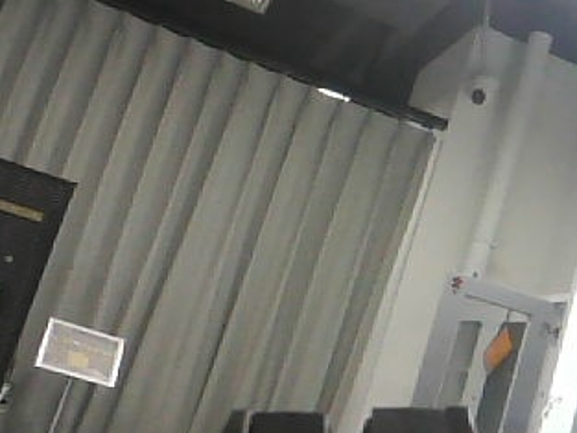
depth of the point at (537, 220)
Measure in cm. Its depth is about 427.2 cm.
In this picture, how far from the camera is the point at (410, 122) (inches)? It's roughly 166.3 in from the lens.
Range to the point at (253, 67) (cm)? Depth: 410.0 cm.
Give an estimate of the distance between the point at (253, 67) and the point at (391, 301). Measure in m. I get 1.219 m.
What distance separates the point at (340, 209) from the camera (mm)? 4081 mm or so.
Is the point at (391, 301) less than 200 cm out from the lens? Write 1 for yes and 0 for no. 0
